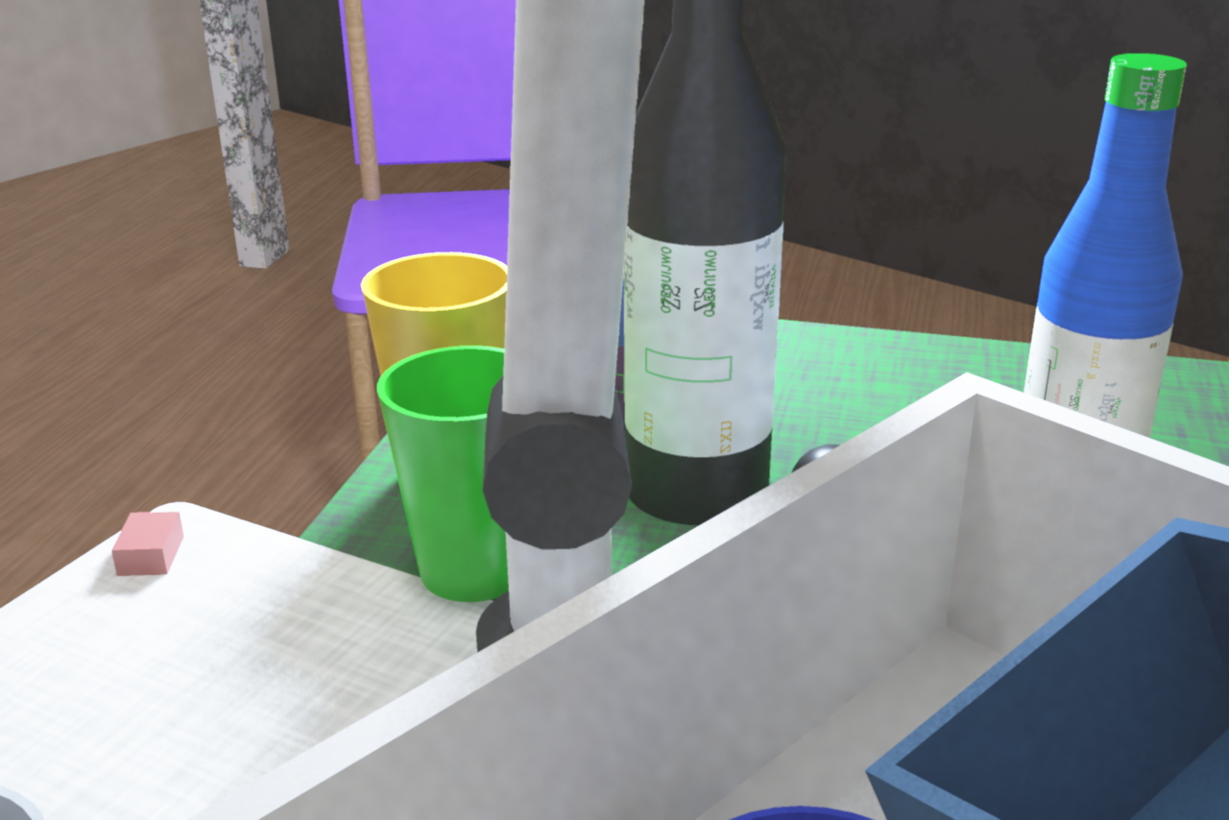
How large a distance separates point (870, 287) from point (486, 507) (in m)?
2.46

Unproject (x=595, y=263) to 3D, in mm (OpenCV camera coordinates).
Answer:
(-6, -50, 455)

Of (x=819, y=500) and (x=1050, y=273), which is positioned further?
(x=1050, y=273)

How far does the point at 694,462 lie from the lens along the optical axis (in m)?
0.66

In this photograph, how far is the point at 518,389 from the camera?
0.48 meters

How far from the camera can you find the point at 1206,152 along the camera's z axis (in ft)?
8.21

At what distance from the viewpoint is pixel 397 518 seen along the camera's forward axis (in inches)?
26.89

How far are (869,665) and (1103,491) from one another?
0.389 ft

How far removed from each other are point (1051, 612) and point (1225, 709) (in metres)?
0.13

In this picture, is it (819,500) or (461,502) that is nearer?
(819,500)

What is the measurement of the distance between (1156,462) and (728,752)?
7.51 inches

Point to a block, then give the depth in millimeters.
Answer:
[148,543], 636 millimeters

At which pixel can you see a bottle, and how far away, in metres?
(1115,261), 0.583 metres

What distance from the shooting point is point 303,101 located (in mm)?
4210

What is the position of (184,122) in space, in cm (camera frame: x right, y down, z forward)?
(-130.6, -87.4, 405.1)

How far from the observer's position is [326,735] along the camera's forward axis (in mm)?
538

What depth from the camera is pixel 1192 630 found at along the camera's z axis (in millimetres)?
407

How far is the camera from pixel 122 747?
1.749 ft

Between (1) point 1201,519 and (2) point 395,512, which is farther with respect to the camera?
(2) point 395,512
